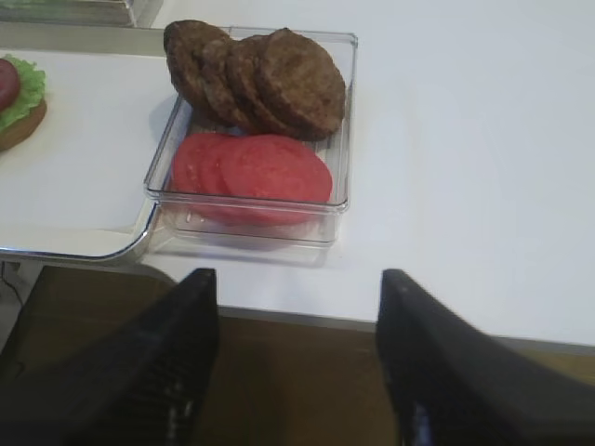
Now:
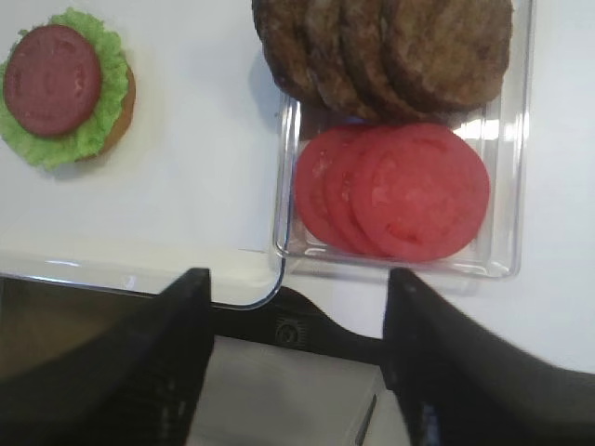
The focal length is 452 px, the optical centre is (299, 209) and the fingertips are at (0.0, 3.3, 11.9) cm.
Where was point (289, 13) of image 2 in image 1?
[190, 43]
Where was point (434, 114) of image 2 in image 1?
[291, 128]
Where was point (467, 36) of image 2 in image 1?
[314, 88]
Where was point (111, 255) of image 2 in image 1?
out of view
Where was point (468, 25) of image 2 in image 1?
[314, 82]
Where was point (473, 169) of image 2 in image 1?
[320, 169]
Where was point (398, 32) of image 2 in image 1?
[265, 60]
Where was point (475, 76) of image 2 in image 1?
[320, 112]
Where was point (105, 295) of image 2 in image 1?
out of view
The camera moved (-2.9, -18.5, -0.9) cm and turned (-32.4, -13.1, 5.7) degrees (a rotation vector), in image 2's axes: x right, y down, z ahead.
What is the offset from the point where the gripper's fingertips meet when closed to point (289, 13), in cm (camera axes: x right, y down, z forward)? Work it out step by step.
Match in image 1: (190, 43)
Lens distortion: small
Corrected for the turn = (190, 43) rotated by (32.4, 13.1, -5.7) degrees = (231, -345)
Shift in y = -345 - 13 = -358 px
Pixels from centre = -345 - 209 = -554 px
Depth = (focal length · move down - pixels from centre · move ahead) / shift = (452 · (-18.5) - (-554) · (-0.9)) / (-358) = (-8362 - 498.6) / (-358) = -8860.6 / (-358) = 24.8 cm
Right of the camera = (x - centre x) · depth / focal length = (289 - 299) · 24.8 / 452 = -0.5 cm
Down from the camera = (y - centre y) · depth / focal length = (13 - 209) · 24.8 / 452 = -10.8 cm
From the fingertips = (right, down, depth) - fingertips = (-0.5, -10.8, 24.8) - (0.0, 3.3, 11.9) = (-0.5, -14.1, 12.9) cm
Would the fingertips close on that exact spot? no
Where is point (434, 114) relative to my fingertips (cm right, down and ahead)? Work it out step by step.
Match in image 1: (291, 128)
Lens distortion: small
Corrected for the turn = (291, 128) rotated by (32.4, 13.1, -5.7) degrees = (387, -218)
Shift in y = -218 - 114 = -332 px
Pixels from centre = -218 - 209 = -427 px
Depth = (focal length · move down - pixels from centre · move ahead) / shift = (452 · (-18.5) - (-427) · (-0.9)) / (-332) = (-8362 - 384.3) / (-332) = -8746.3 / (-332) = 26.3 cm
Right of the camera = (x - centre x) · depth / focal length = (434 - 299) · 26.3 / 452 = 7.9 cm
Down from the camera = (y - centre y) · depth / focal length = (114 - 209) · 26.3 / 452 = -5.5 cm
From the fingertips = (right, down, depth) - fingertips = (7.9, -5.5, 26.3) - (0.0, 3.3, 11.9) = (7.9, -8.8, 14.4) cm
Would the fingertips close on that exact spot? no
